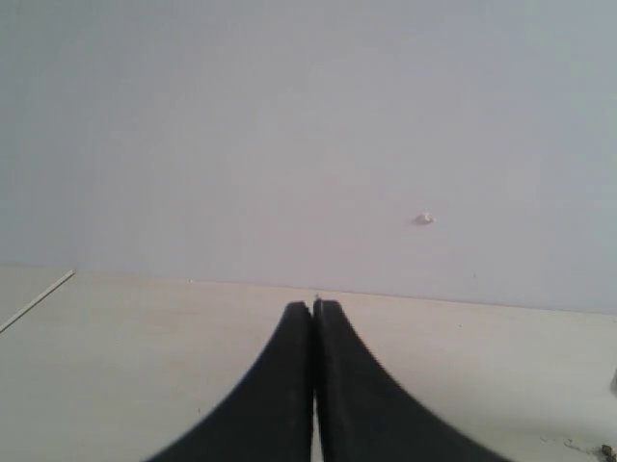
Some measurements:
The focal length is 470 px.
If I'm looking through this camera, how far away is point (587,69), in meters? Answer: 0.577
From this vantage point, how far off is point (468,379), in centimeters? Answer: 53.0
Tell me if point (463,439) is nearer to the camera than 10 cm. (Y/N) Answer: Y
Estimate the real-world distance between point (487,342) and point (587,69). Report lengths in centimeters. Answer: 35.6
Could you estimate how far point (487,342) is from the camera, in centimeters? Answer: 60.9
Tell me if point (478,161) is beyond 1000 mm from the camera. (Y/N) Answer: N
